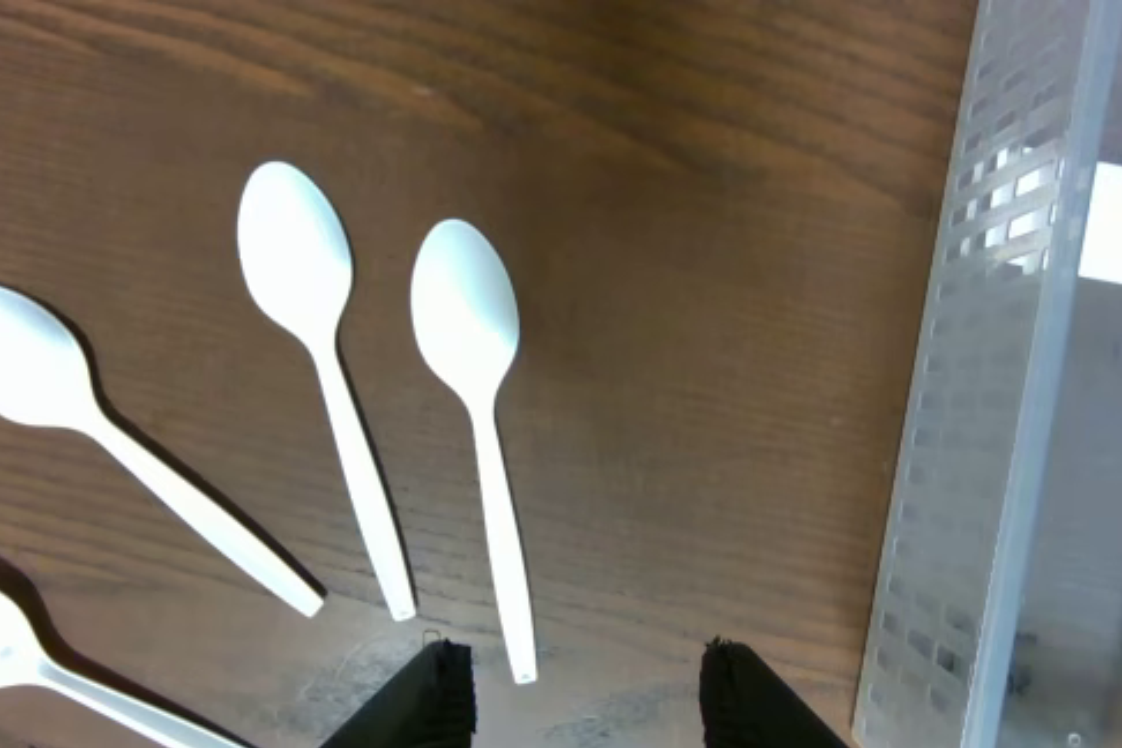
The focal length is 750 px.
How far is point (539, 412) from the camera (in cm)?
27.7
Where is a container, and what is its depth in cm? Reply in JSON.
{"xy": [1088, 670], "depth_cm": 29.4}
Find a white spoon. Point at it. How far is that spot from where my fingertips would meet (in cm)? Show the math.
Where the fingertips would meet: pixel (570, 683), depth ≈ 9.5 cm
White spoon: pixel (292, 238), depth ≈ 26.7 cm
Ahead = object depth - fingertip depth = 26.7 - 9.5 = 17.2 cm
Right of the fingertips ≈ -10.1 cm
Down from the fingertips ≈ -9.8 cm
Distance = √(ahead² + right² + down²) = √(17.2² + (-10.1)² + (-9.8)²) = 22.2 cm
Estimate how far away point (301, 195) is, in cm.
26.8
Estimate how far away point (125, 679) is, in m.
0.265
